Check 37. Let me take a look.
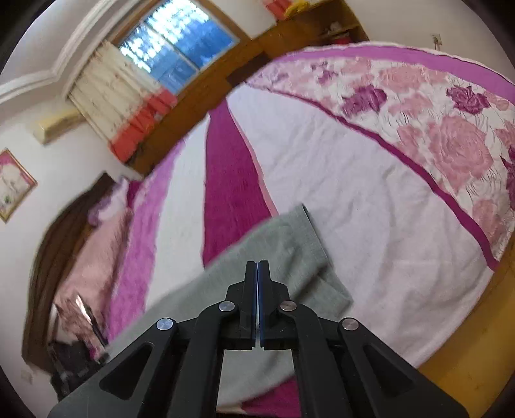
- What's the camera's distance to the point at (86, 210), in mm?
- 1354 millimeters
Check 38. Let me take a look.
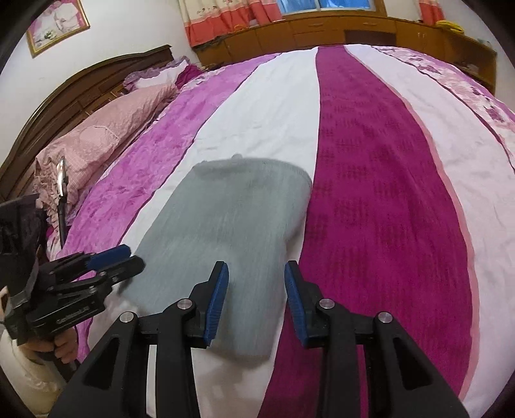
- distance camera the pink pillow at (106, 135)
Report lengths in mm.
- 555 millimeters
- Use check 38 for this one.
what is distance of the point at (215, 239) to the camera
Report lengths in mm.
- 170 millimeters
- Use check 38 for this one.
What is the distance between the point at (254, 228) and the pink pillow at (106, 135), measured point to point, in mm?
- 773 millimeters
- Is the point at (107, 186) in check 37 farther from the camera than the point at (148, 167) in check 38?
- yes
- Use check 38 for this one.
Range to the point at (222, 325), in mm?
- 125 millimeters
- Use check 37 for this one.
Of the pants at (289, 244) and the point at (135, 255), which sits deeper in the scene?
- the point at (135, 255)
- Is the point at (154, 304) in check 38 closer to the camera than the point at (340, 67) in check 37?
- yes
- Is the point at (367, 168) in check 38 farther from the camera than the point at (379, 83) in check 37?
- no
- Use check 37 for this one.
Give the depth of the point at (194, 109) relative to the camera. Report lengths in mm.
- 2018 millimeters
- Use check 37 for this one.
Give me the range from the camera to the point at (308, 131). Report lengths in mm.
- 372 millimeters
